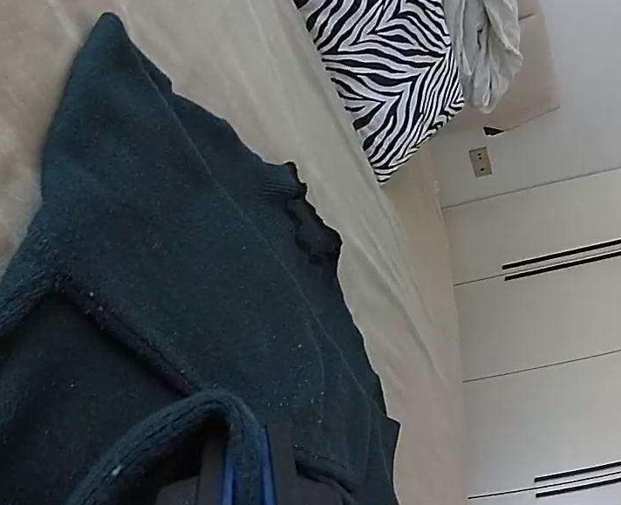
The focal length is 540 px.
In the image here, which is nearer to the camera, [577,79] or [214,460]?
[214,460]

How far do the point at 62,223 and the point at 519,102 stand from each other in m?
2.281

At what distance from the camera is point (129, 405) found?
0.208 metres

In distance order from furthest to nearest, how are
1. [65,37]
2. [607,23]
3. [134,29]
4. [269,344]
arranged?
1. [607,23]
2. [269,344]
3. [134,29]
4. [65,37]

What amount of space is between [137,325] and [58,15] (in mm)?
151

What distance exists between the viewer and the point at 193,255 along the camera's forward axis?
27.9cm

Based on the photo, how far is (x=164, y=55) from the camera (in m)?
0.309

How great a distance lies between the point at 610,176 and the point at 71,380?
9.034 ft

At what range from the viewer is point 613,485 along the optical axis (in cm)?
159.5

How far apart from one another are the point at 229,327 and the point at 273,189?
0.468ft

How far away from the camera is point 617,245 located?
2.161 meters

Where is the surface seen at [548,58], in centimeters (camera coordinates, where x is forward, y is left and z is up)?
(195.5, -99.5, 80.3)

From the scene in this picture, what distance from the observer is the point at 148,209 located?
0.249m

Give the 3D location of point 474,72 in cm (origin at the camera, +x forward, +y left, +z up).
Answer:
(105.5, -35.4, 38.1)

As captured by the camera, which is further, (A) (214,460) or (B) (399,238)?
(B) (399,238)

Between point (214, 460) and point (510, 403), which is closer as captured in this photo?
point (214, 460)

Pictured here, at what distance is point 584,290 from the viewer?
2117mm

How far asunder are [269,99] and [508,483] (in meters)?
1.840

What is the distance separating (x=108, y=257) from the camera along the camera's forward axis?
209 mm

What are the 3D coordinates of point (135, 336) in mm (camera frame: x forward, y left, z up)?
(214, 73, -35)

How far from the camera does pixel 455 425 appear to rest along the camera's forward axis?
1117 mm

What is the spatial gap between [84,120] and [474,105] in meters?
1.042

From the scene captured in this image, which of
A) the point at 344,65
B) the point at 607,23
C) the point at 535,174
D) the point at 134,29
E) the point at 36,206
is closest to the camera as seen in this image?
the point at 36,206
